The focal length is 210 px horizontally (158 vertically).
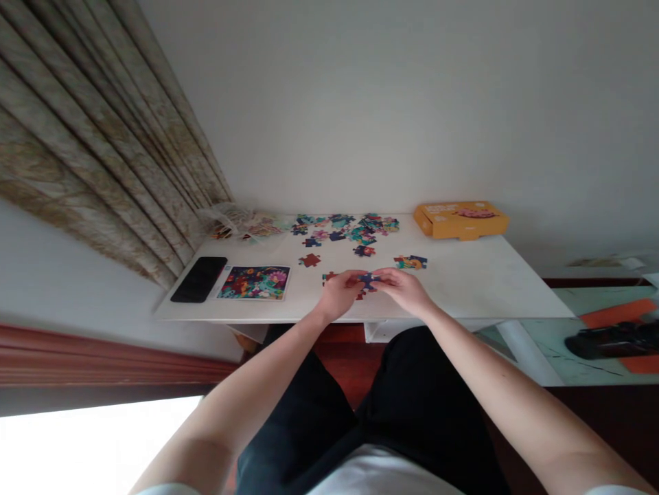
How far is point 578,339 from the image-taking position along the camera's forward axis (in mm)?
590

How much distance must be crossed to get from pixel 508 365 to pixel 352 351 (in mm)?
860

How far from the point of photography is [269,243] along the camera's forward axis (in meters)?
0.637

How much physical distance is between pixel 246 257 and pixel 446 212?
609mm

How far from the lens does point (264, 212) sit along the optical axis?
0.700m

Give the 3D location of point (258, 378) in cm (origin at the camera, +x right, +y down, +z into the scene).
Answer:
(-9.4, 23.3, 28.4)

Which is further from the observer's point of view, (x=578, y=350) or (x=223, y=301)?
(x=578, y=350)

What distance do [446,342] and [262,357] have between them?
0.287 metres

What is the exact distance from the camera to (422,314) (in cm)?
36.3

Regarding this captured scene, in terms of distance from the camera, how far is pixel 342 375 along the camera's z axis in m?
0.934

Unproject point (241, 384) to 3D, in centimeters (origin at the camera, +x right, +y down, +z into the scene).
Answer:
(-11.5, 23.8, 27.9)

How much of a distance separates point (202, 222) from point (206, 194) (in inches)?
4.26

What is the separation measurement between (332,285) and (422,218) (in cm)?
42.9

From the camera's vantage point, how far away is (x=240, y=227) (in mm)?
625

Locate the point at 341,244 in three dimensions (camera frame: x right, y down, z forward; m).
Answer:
(0.034, -0.011, 0.622)

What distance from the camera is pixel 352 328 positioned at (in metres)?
1.131

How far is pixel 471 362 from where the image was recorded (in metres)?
0.301

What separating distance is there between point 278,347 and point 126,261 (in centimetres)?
38.3

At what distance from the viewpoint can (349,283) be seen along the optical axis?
440mm
